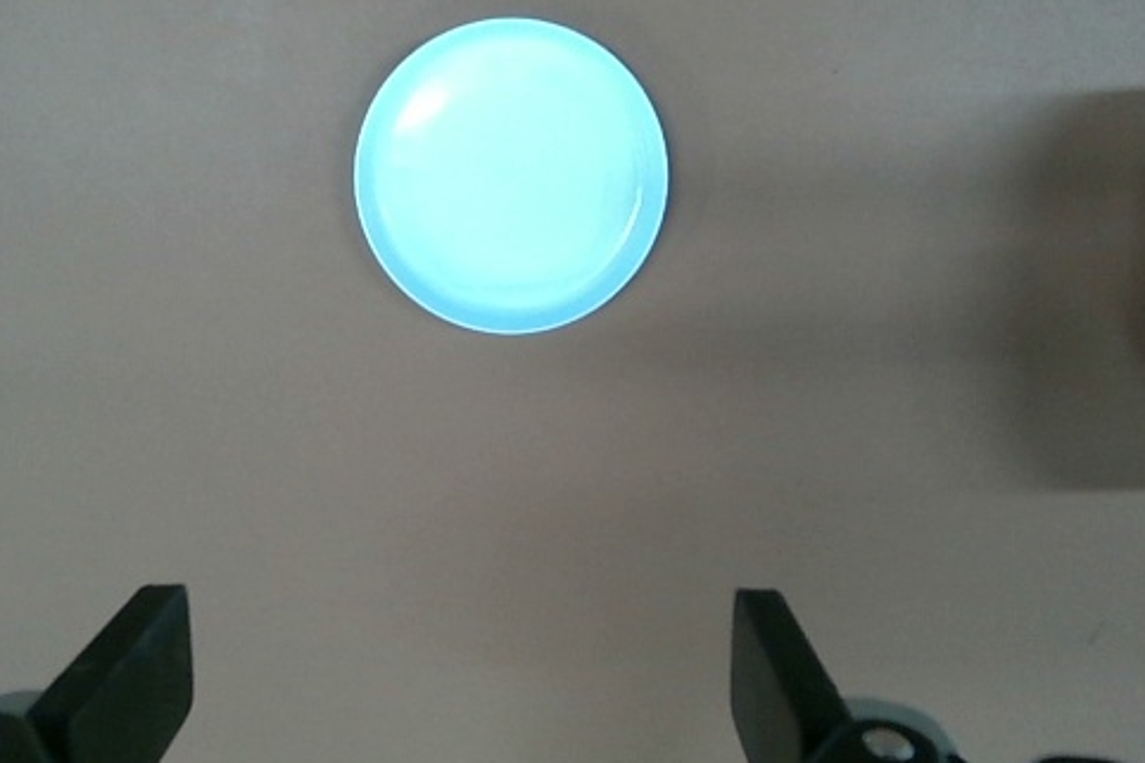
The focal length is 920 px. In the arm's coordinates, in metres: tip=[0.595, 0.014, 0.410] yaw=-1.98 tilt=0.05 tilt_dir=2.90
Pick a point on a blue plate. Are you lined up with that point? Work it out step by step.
Blue plate: at (514, 165)
Going straight down, the gripper lands at: (496, 301)
Offset right in the image: about 0.013 m
Offset up in the image: about 0.084 m
Image right, in the arm's axes = (cos(yaw), sin(yaw)) = (cos(-1.98), sin(-1.98)) = (-0.398, -0.917)
Image up, in the arm's axes = (-sin(yaw), cos(yaw)) = (0.917, -0.398)
Move = offset right * image right + offset up * image up = 0.013 * (-0.398, -0.917) + 0.084 * (0.917, -0.398) = (0.072, -0.045) m
Target = tip + move = (0.595, 0.014) + (0.072, -0.045) = (0.667, -0.031) m
Length of the move = sqrt(0.072^2 + (-0.045)^2) = 0.085 m
Lined up (within 0.02 m)? 0.085 >= 0.02, so no
